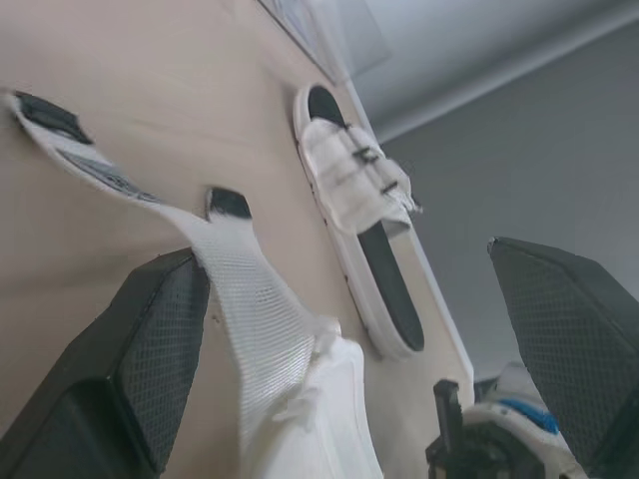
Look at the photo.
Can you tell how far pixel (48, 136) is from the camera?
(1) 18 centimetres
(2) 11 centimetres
2
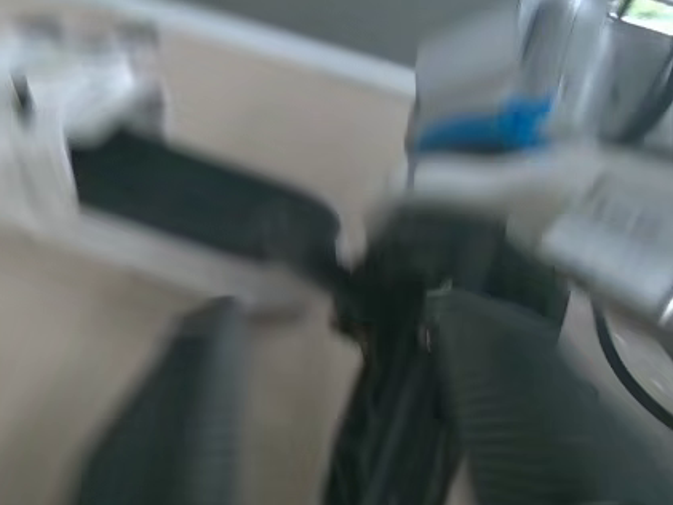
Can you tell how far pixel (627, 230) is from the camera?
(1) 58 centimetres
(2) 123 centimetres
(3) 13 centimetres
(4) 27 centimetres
3
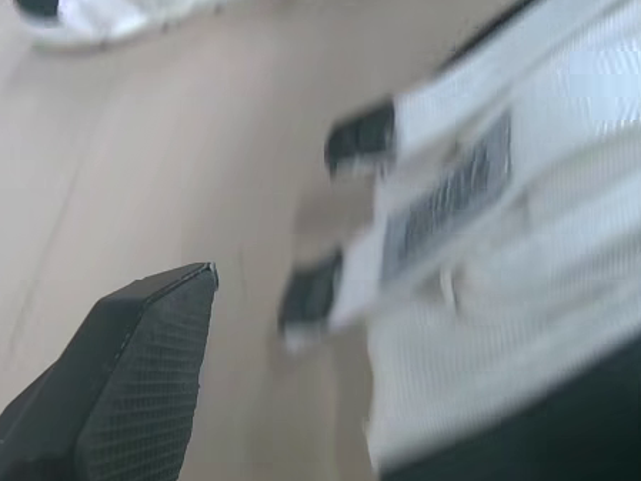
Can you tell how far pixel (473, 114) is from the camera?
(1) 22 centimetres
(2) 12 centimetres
2
